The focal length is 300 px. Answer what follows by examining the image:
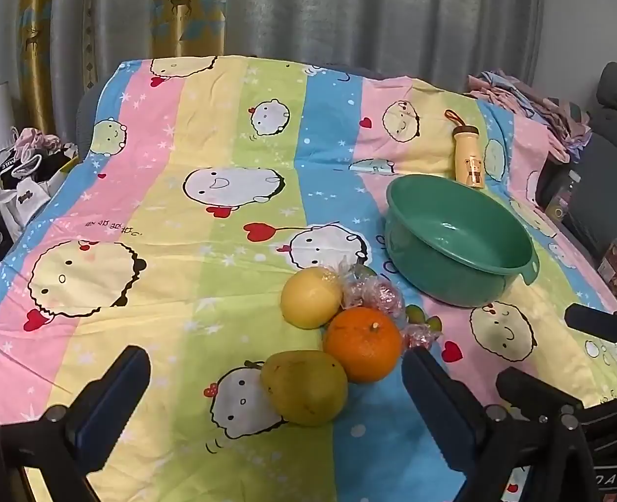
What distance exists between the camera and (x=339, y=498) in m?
0.15

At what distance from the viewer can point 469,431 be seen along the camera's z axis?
2.41 inches

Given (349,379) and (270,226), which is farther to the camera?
(270,226)

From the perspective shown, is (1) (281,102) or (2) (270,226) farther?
(1) (281,102)

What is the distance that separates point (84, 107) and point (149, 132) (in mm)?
181

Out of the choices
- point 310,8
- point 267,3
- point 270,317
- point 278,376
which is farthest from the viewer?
point 310,8

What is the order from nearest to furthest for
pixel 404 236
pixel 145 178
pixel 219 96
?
pixel 404 236 < pixel 145 178 < pixel 219 96

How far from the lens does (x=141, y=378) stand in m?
0.09

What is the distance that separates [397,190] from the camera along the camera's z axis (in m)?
0.39

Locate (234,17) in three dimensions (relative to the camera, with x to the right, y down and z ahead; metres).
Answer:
(-0.213, -0.748, 0.725)

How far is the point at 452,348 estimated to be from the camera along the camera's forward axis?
0.879ft

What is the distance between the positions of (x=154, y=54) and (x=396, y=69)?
0.85 meters

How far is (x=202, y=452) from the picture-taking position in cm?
16.6

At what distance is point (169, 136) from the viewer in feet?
1.70

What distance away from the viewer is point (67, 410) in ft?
0.18

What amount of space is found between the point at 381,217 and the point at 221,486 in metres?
0.40

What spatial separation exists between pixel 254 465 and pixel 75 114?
1081 millimetres

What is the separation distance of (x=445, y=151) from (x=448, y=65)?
680 mm

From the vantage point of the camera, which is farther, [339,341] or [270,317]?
[270,317]

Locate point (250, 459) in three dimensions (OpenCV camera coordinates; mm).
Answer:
(-37, 144, 169)

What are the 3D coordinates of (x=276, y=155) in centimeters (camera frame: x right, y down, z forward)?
(-6.2, -19.1, 57.8)

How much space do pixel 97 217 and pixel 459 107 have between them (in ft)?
2.56

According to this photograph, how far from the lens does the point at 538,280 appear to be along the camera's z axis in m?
0.37
